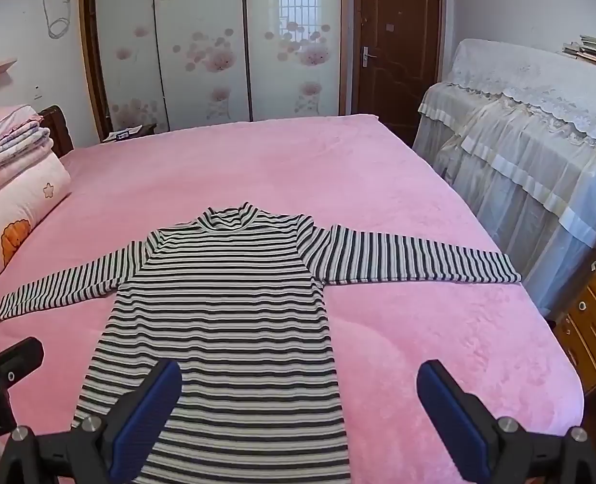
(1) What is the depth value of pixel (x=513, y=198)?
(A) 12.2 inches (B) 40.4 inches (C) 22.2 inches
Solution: B
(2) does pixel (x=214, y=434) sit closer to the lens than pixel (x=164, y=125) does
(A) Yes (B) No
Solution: A
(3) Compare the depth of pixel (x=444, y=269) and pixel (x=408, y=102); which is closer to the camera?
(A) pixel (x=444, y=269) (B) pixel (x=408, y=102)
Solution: A
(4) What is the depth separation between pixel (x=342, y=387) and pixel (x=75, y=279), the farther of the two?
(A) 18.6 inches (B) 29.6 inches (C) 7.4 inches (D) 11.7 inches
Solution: C
